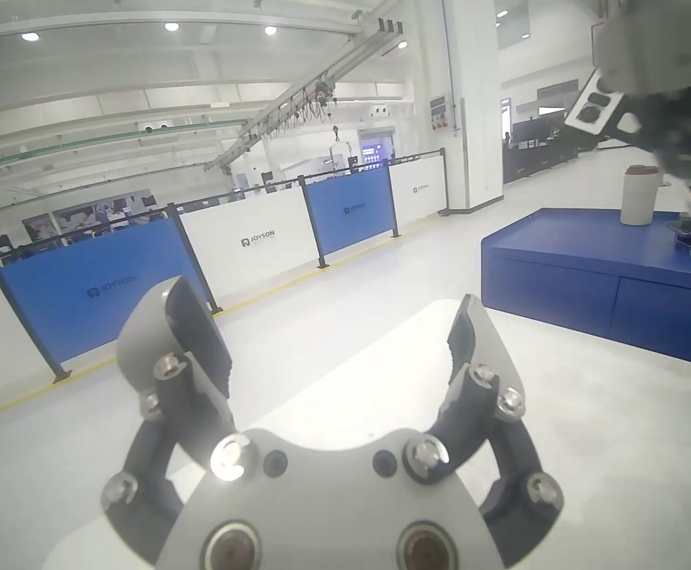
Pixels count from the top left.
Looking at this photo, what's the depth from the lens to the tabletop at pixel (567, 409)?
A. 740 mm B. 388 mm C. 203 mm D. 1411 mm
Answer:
B. 388 mm
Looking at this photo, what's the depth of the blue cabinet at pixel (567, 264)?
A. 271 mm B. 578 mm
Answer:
B. 578 mm
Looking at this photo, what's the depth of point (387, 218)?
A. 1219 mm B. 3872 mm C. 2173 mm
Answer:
B. 3872 mm
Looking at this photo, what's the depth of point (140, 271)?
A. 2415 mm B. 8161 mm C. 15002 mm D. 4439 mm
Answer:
A. 2415 mm
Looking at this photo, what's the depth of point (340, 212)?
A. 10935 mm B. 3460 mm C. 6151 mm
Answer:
B. 3460 mm
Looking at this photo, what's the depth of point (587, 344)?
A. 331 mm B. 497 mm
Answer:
B. 497 mm
